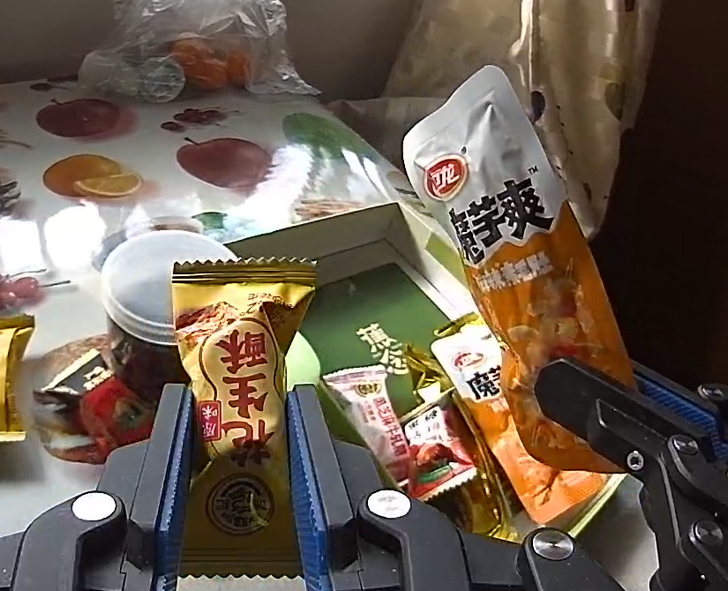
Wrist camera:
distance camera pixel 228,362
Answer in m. 0.119 meters.
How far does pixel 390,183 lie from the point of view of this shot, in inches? 18.8 inches.
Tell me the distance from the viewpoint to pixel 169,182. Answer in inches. 15.8 inches.
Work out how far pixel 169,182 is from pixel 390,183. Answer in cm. 19.2 centimeters.
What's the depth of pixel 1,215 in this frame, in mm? 318 millimeters.
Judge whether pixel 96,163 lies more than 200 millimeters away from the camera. Yes.
